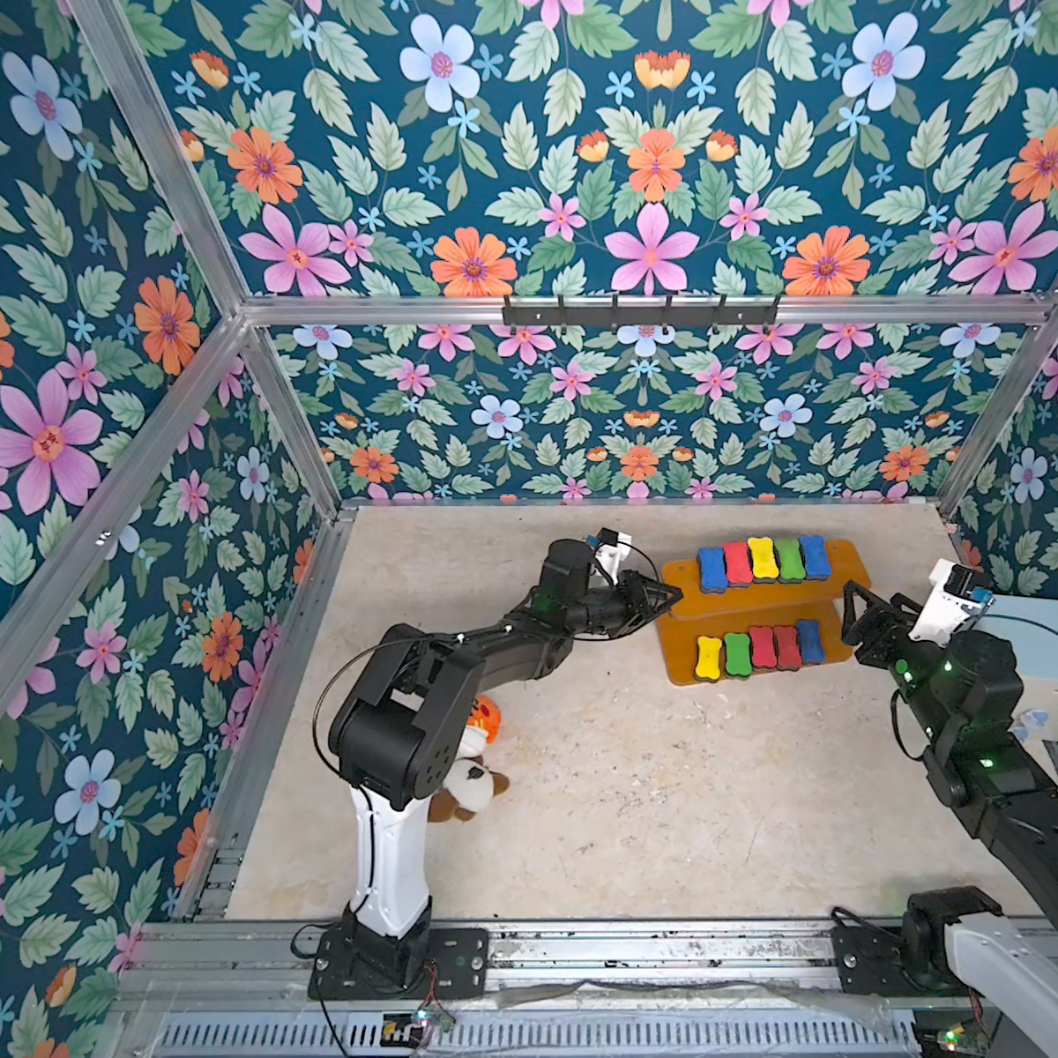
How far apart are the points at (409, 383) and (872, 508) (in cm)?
87.7
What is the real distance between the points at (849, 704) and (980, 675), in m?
0.423
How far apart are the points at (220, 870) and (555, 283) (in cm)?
92.1
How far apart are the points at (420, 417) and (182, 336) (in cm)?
36.0
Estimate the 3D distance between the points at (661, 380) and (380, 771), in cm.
77.5
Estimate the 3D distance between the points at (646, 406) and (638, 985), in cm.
83.8
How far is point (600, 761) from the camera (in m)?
0.915
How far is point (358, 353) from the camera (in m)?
1.025
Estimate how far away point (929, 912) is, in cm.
67.0
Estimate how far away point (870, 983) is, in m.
0.736
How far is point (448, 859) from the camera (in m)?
0.840
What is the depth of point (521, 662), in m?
0.701
